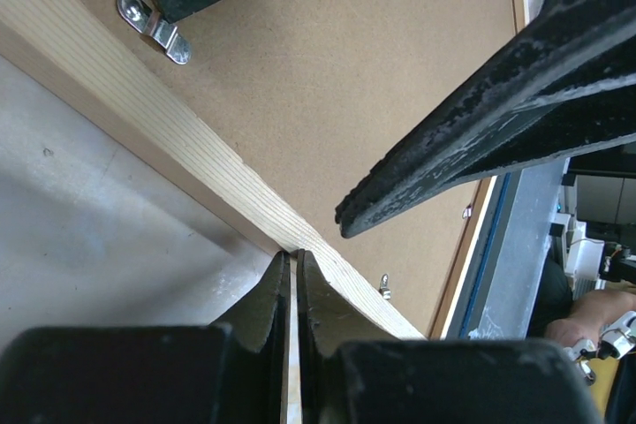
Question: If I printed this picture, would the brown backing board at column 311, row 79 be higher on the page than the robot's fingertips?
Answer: yes

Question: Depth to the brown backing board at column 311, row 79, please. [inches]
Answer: 6.4 inches

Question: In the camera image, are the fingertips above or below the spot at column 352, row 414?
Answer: above

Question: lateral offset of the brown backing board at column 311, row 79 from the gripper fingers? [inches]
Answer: right: 0.3 inches

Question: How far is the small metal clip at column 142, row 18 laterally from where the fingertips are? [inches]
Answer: left: 1.6 inches

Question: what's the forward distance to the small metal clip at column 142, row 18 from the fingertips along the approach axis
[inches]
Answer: 1.1 inches

